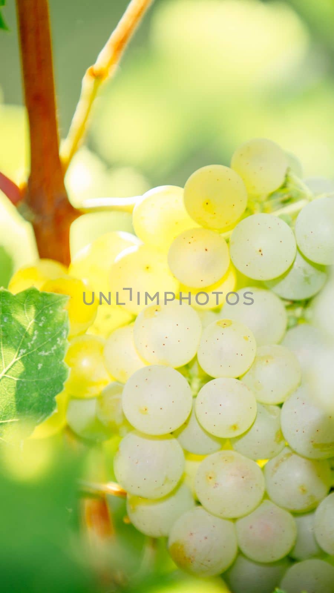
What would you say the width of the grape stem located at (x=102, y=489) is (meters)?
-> 0.003 meters
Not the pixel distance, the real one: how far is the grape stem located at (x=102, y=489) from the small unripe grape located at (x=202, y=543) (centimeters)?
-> 2.6 centimeters
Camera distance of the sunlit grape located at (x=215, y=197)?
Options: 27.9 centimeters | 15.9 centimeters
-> 15.9 centimeters
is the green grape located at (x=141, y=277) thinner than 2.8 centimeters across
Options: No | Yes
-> Yes
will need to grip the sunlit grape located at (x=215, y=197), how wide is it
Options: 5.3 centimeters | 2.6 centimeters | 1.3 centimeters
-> 1.3 centimeters
